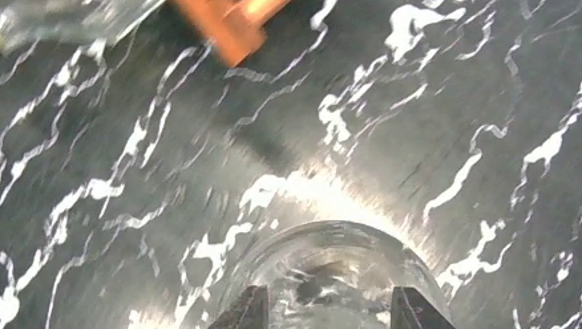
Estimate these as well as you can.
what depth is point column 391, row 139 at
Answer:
Roughly 387 millimeters from the viewpoint.
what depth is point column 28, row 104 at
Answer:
Roughly 406 millimeters from the viewpoint.
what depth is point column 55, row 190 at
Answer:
Roughly 395 millimeters from the viewpoint.
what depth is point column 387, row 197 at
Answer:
Roughly 381 millimeters from the viewpoint.
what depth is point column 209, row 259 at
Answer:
Roughly 381 millimeters from the viewpoint.
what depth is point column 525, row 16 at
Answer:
Roughly 396 millimeters from the viewpoint.
